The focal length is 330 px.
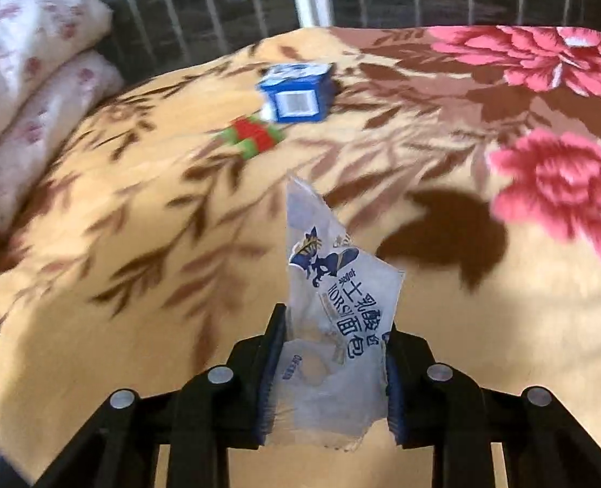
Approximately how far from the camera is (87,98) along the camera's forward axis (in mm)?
495

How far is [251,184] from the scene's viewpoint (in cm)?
29.8

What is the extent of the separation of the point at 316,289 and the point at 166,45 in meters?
0.830

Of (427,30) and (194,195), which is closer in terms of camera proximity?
(194,195)

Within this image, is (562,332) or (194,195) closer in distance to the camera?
(562,332)

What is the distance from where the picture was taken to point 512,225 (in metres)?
0.217

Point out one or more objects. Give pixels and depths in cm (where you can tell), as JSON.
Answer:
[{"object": "blue milk carton", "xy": [299, 94], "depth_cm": 31.8}, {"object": "torn clear bread wrapper", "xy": [335, 289]}]

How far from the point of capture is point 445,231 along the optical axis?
0.753ft

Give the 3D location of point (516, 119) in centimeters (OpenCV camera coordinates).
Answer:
(23.1, -13.4, 28.4)

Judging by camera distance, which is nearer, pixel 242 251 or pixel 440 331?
pixel 440 331

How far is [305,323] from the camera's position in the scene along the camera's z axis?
0.366ft

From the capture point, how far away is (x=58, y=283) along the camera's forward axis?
278mm

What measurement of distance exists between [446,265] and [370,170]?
0.109 metres

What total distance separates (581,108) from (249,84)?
1.478 ft

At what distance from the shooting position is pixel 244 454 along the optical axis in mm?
145

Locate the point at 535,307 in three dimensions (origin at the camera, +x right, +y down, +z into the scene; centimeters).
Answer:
(15.3, 4.4, 17.6)

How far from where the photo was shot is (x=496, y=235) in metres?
0.216

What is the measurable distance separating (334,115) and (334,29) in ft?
0.767
